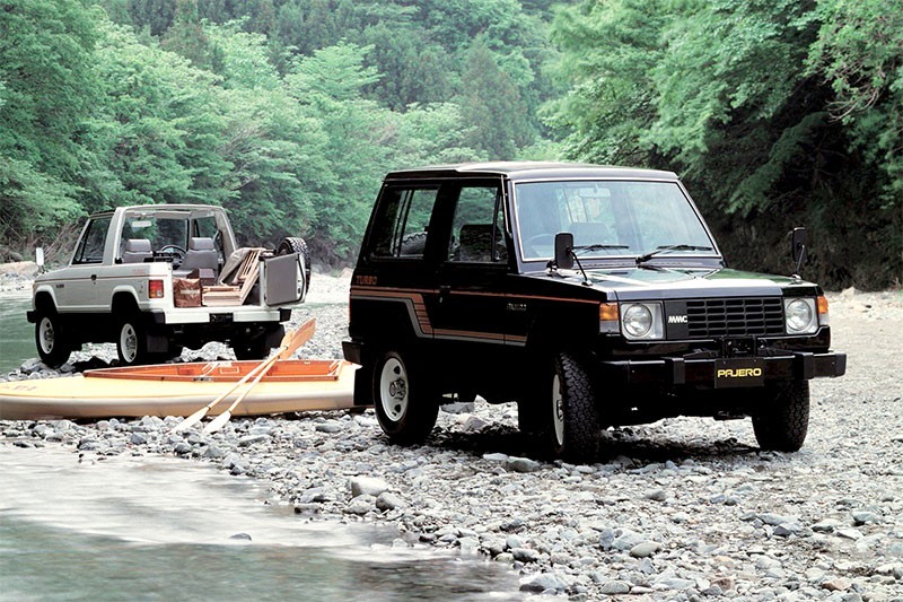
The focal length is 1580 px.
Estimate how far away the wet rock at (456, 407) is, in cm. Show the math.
Edges: (440, 408), (475, 408)
True span ≈ 33.9 cm
Apparent span = 475 − 440 = 35 px
Distance = focal length × true span ÷ apparent span = 1580 × 33.9 ÷ 35 = 1530.3 cm
